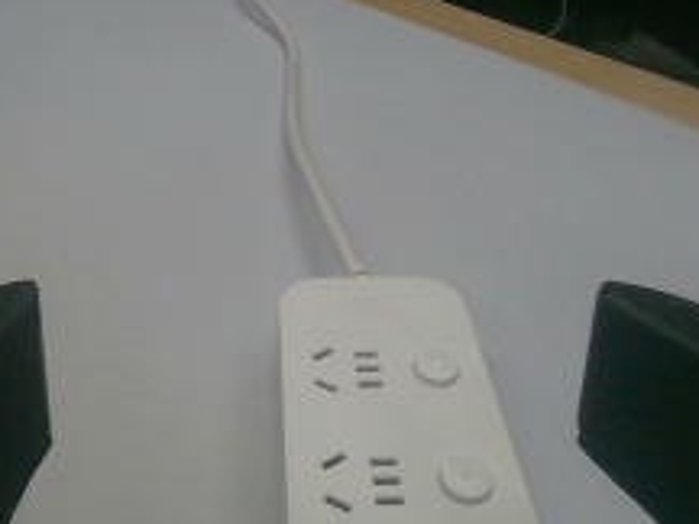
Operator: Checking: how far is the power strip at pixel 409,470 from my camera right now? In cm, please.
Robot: Approximately 20.3 cm
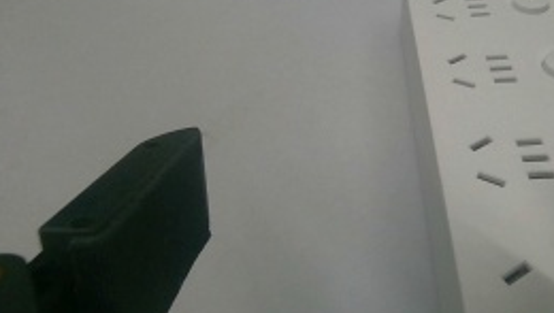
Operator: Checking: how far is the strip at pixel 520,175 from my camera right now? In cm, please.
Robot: Approximately 12.0 cm
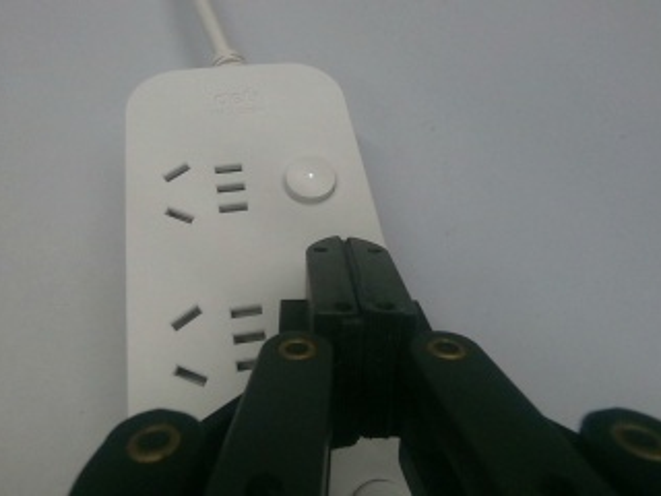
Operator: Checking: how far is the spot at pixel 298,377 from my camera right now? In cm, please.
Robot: Approximately 6.4 cm
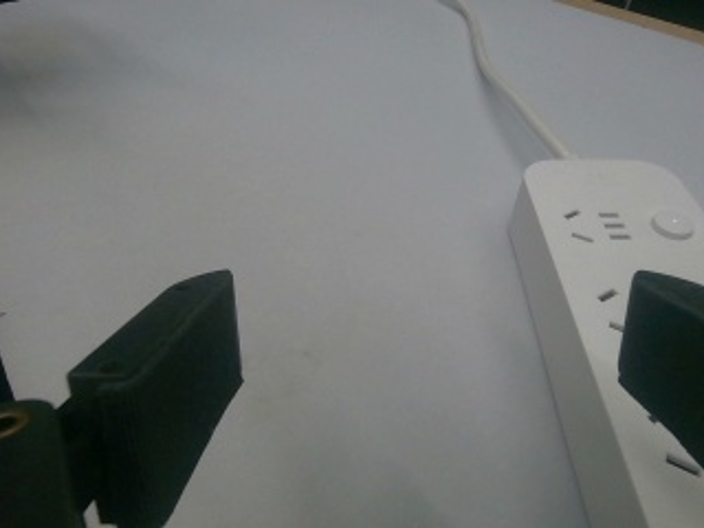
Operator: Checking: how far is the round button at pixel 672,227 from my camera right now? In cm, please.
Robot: Approximately 17.0 cm
